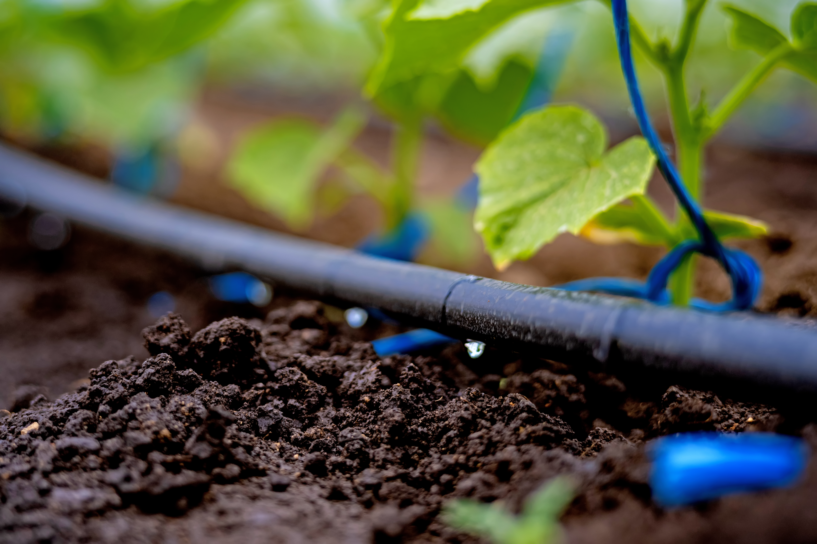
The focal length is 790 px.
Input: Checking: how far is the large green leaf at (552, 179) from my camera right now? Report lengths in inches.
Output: Close to 10.2 in.
